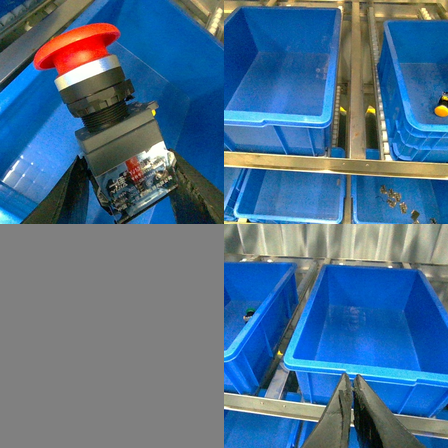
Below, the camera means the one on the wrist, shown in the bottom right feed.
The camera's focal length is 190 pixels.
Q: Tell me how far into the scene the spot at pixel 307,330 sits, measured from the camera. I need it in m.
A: about 0.458m
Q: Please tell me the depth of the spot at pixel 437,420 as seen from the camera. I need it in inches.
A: about 15.0in
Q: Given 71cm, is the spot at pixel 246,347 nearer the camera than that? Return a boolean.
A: true
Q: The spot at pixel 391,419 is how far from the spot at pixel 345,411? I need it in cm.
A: about 1.7cm
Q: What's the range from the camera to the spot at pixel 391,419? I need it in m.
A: about 0.067m
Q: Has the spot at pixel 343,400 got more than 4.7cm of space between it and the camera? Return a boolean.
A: true
